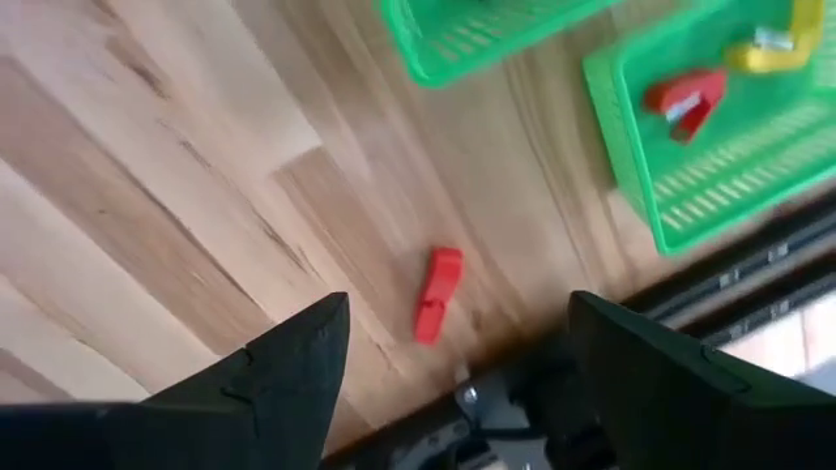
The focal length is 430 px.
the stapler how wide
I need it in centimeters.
My estimate is 2.1 cm.

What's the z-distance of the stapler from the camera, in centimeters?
Around 27.6 cm.

